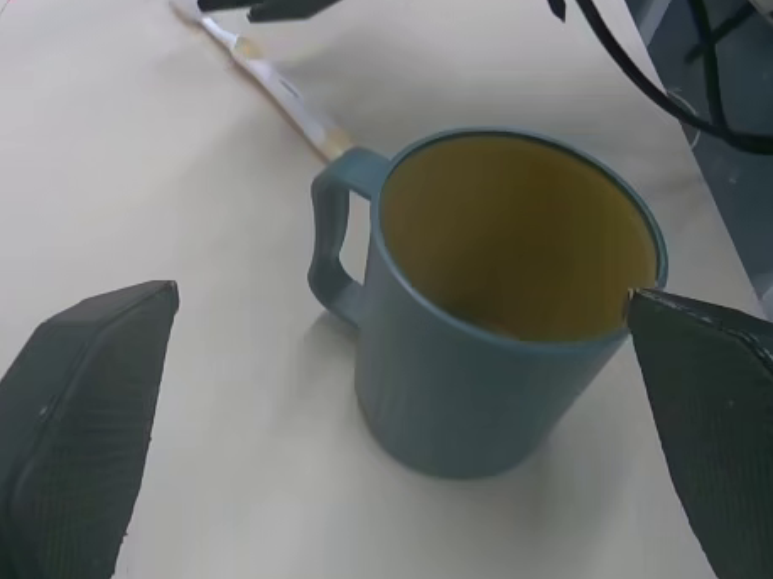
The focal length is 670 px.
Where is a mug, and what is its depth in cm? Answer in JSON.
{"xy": [495, 360], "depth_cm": 16.3}
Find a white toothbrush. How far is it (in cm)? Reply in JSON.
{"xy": [326, 137], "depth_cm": 31.7}
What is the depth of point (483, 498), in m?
0.217
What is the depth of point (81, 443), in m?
0.068
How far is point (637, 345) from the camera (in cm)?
10.0
